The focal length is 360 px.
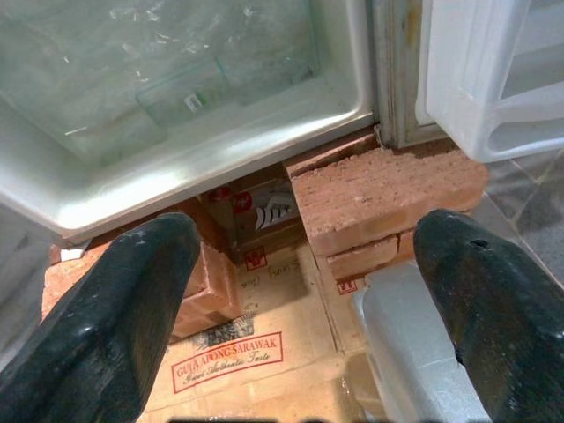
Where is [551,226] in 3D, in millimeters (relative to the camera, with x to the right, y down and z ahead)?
(388, 19, 511)

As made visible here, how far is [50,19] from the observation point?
342 millimetres

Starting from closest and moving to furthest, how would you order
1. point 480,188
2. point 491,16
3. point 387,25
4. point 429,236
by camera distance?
point 429,236 < point 491,16 < point 387,25 < point 480,188

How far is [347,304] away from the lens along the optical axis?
0.530 metres

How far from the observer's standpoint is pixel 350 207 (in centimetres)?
38.8

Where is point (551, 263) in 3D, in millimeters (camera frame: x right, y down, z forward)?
(369, 71, 486)

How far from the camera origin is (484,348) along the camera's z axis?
7.1cm

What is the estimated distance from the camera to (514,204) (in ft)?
1.775

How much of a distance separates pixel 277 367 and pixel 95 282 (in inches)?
19.82

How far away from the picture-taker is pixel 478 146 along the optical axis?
0.266m

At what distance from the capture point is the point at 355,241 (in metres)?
0.412

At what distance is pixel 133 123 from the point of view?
45.9 centimetres

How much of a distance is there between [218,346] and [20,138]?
38.9 centimetres

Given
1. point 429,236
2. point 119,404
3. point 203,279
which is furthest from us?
point 203,279

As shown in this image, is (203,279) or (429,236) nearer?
(429,236)

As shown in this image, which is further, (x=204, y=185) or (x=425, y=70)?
(x=204, y=185)

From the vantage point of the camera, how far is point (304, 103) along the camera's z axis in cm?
43.3

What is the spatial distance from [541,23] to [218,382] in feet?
1.790

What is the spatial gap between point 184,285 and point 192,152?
1.246 feet

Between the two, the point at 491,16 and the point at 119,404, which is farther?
the point at 491,16

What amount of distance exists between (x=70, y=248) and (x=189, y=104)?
0.819 feet

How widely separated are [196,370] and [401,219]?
0.387 meters

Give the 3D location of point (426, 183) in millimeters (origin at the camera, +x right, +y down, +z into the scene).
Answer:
(152, -30, 377)
